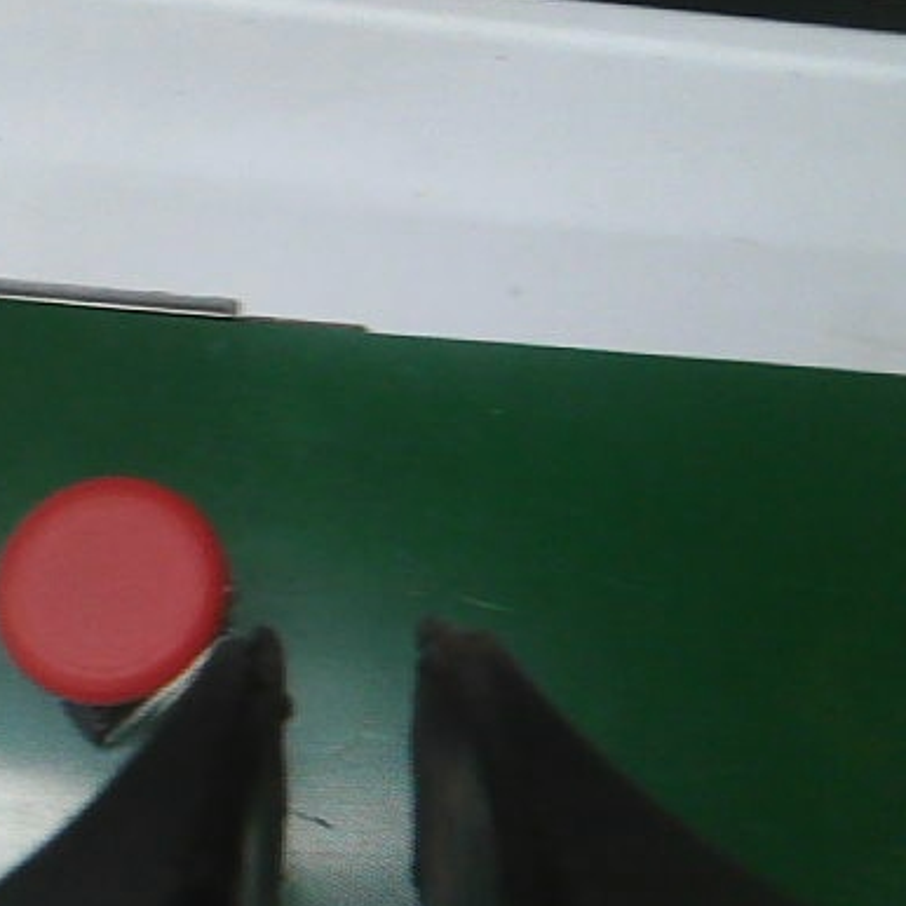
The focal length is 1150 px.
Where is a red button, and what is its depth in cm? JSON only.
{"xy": [113, 578], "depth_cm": 21.7}
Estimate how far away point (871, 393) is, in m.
0.302
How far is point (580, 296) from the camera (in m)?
0.376
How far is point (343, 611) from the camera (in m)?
0.269
